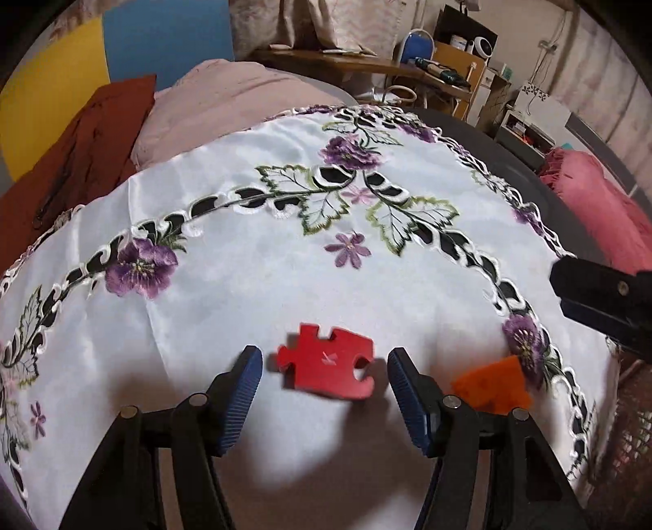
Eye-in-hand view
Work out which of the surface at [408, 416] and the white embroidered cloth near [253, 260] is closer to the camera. The surface at [408, 416] and the white embroidered cloth near [253, 260] differ in depth, and the closer of them is the surface at [408, 416].
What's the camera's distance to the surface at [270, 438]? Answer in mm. The surface at [270, 438] has a depth from the camera of 102 millimetres.
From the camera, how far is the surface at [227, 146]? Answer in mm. The depth of the surface at [227, 146] is 220 millimetres.
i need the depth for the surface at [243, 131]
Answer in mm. From the lens, the surface at [243, 131] is about 242 millimetres away.
